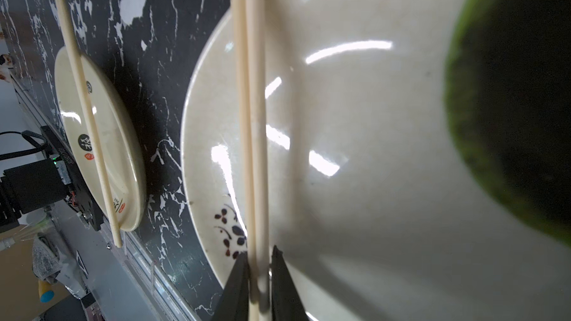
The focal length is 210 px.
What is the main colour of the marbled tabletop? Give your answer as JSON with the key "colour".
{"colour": "black"}
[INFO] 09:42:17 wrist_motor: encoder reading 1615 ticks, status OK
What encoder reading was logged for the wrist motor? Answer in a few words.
1615 ticks
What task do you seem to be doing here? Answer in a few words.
Handling chopsticks over a plate
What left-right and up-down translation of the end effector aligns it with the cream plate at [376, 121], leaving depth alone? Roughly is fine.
Right by 33 mm / up by 66 mm
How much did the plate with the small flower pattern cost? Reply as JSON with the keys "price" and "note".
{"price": null, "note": "The price can't be told from the photo."}
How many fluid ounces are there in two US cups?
There are 16 US fluid ounces in two US cups.
